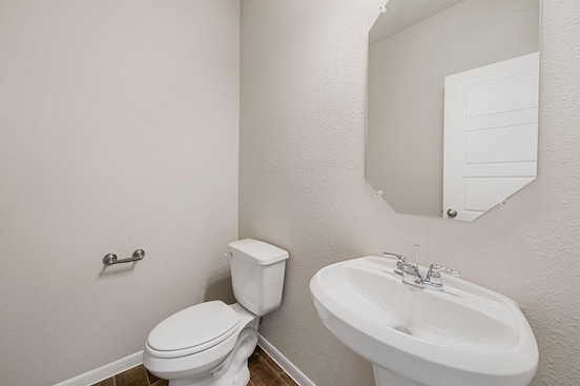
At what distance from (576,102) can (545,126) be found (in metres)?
0.07

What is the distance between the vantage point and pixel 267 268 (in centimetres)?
129

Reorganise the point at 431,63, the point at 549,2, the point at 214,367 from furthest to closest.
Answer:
the point at 214,367
the point at 431,63
the point at 549,2

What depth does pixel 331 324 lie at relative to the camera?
2.13 feet

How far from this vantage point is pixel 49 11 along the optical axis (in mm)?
1039

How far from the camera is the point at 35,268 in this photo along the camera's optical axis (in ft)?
3.58

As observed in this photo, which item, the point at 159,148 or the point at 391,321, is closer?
the point at 391,321

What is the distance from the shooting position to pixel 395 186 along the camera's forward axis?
0.95 metres

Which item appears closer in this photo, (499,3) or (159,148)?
(499,3)

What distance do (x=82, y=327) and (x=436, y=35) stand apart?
2.11 m

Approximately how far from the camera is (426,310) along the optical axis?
78cm

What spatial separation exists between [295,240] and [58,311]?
4.15 ft

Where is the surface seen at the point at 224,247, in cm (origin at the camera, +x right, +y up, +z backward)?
(-49, -40, -173)

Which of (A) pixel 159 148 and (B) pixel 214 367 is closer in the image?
(B) pixel 214 367

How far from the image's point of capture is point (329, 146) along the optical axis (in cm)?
114

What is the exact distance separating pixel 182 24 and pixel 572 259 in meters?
2.04

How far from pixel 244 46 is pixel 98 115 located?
42.2 inches

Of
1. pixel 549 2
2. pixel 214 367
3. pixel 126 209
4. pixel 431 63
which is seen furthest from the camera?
pixel 126 209

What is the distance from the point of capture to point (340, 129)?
3.58 ft

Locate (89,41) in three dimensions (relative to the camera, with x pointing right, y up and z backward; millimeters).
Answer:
(-1061, 801, -1145)

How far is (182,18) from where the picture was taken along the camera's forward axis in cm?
143

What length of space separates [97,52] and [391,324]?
184 cm

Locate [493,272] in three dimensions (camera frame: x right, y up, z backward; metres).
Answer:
(0.59, -0.23, -0.74)
